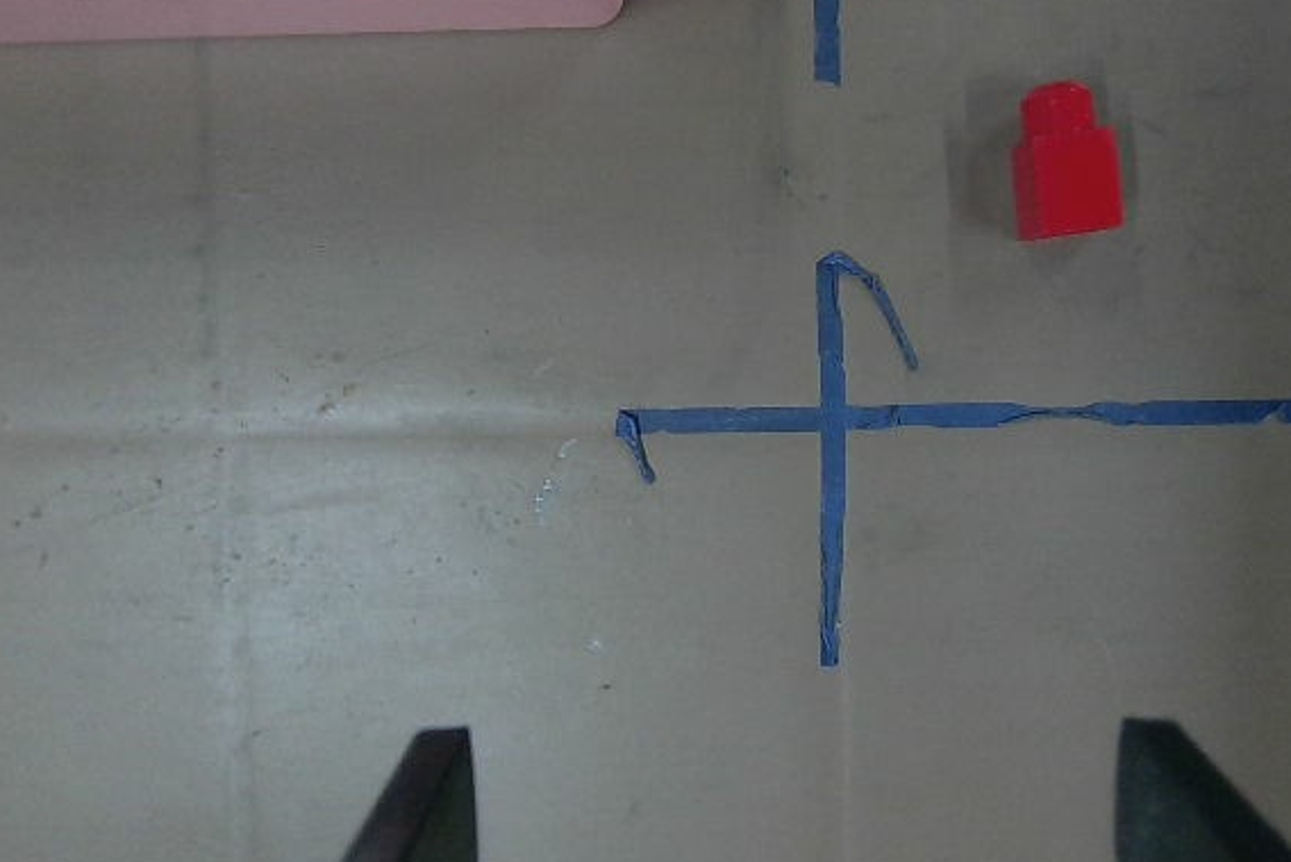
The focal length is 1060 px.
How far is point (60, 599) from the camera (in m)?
0.44
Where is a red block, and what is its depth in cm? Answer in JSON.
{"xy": [1067, 162], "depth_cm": 39.3}
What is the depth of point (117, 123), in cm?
42.9
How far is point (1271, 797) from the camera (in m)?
0.44
